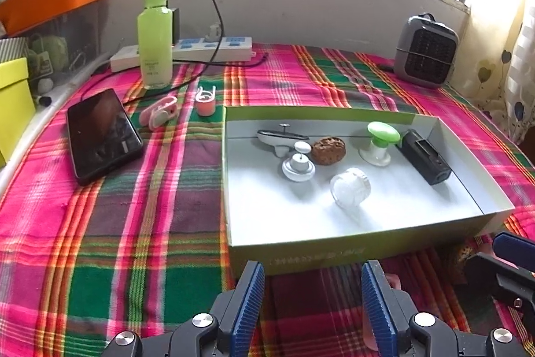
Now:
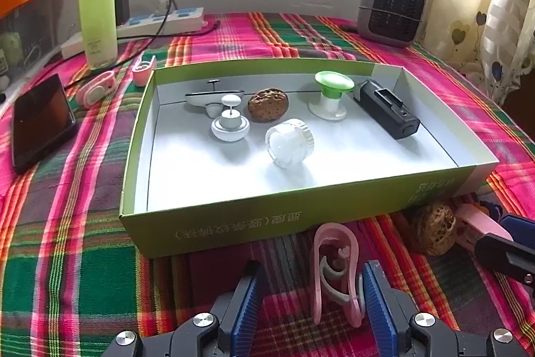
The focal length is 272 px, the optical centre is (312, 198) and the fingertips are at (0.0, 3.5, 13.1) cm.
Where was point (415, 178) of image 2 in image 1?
[448, 225]
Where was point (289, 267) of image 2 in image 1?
[351, 290]
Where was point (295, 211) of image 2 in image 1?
[360, 248]
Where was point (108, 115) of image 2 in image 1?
[175, 141]
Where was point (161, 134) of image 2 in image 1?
[234, 167]
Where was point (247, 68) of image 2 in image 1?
[309, 115]
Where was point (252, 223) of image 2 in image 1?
[329, 255]
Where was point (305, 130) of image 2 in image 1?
[365, 179]
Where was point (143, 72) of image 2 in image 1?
[207, 104]
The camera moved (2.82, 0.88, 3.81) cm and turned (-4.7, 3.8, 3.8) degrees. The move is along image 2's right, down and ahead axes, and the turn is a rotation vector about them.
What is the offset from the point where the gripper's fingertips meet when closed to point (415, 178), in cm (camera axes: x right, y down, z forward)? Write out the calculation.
In image 1: (448, 225)
Lens distortion: too large to triangulate
Depth by eye ≈ 13.8 cm
Right of the camera ≈ 5.5 cm
Down from the camera ≈ -1.1 cm
From the fingertips = (right, down, depth) − fingertips = (5.5, -1.1, 13.8) − (0.0, 3.5, 13.1) = (5.5, -4.6, 0.7) cm
Would the fingertips close on that exact spot? no
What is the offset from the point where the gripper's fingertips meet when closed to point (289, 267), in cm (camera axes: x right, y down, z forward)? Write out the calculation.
In image 1: (351, 290)
Lens distortion: small
Without the rotation = (351, 290) rotated by (4.7, -3.8, -3.8) degrees = (337, 263)
Shift in x = 337 − 289 = 48 px
Pixels from centre = 337 − 312 = 25 px
Depth = (focal length × move right − pixels from centre × move ahead) / shift = (272 × 2.82 − 25 × 3.81) / 48 = (767.04 − 95.25) / 48 = 671.79 / 48 = 14.0 cm
Right of the camera = (x − centre x) × depth / focal length = (289 − 312) × 14.0 / 272 = -1.2 cm
Down from the camera = (y − centre y) × depth / focal length = (267 − 198) × 14.0 / 272 = 3.6 cm
From the fingertips = (right, down, depth) − fingertips = (-1.2, 3.6, 14.0) − (0.0, 3.5, 13.1) = (-1.2, 0.1, 0.9) cm
Would the fingertips close on that exact spot? maybe
